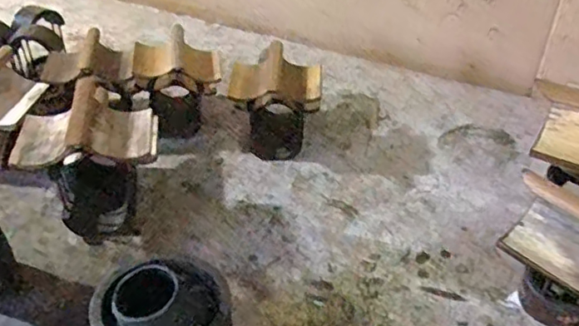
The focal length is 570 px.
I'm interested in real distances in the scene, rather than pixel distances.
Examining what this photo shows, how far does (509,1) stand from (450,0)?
0.08m

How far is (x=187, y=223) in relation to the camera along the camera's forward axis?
650 millimetres

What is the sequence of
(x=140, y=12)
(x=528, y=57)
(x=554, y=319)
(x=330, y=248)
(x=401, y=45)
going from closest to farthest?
(x=554, y=319) < (x=330, y=248) < (x=528, y=57) < (x=401, y=45) < (x=140, y=12)

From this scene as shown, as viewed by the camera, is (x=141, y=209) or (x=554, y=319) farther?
(x=141, y=209)

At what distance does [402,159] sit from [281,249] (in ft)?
0.69

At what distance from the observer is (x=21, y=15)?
759mm

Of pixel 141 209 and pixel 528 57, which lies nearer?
pixel 141 209

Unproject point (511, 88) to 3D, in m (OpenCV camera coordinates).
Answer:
(0.317, -0.107, 0.816)

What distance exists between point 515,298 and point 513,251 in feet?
0.27

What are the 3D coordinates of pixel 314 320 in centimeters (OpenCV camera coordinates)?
(2.4, 15.1, 54.6)

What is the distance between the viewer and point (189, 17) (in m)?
1.02

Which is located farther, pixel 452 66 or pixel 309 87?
pixel 452 66

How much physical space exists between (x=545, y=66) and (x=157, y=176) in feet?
1.77

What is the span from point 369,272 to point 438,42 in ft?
1.35

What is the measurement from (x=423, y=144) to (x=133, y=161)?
0.38 meters

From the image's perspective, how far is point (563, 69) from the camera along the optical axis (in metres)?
0.78

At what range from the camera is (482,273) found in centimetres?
58.1

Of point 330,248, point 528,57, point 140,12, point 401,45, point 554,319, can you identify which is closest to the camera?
point 554,319

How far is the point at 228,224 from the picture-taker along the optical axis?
645 millimetres

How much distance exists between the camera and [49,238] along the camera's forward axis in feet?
2.03

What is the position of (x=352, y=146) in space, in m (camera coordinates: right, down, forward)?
(0.082, -0.021, 0.745)

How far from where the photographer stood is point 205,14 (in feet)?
3.40

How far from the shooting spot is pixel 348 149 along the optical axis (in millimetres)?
742
